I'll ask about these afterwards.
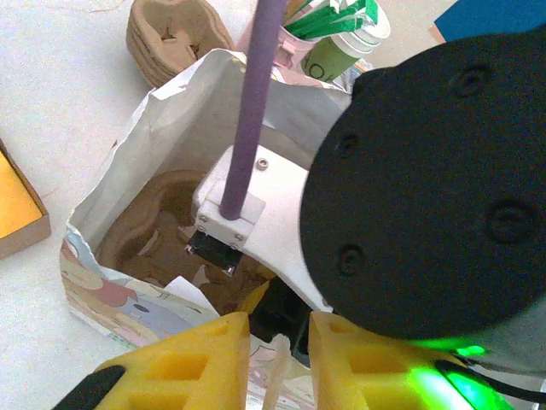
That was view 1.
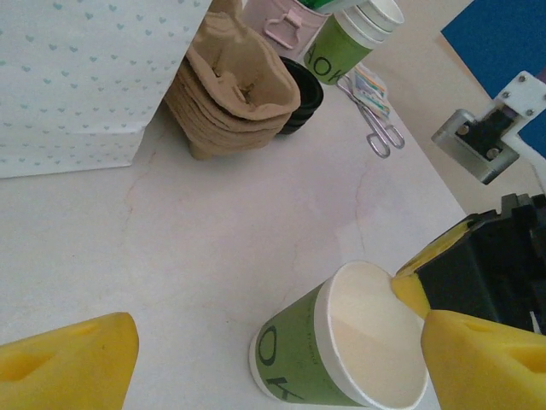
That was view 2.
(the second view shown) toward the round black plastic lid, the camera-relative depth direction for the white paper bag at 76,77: farther
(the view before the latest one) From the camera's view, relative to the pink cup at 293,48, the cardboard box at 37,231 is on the left.
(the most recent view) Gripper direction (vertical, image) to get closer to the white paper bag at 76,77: up.
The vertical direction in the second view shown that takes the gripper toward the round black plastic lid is up.
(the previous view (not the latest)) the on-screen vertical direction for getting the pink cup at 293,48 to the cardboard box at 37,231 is down
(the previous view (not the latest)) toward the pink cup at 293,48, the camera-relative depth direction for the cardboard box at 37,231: farther
